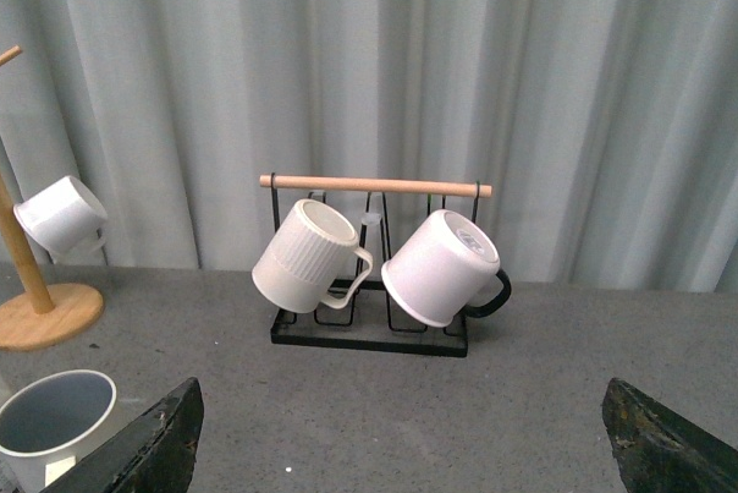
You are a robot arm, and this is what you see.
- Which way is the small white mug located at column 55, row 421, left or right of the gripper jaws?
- Left
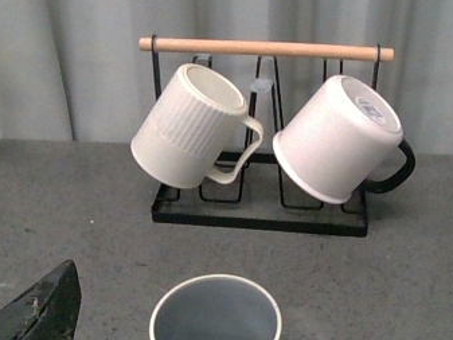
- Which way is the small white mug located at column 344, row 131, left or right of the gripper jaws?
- Right
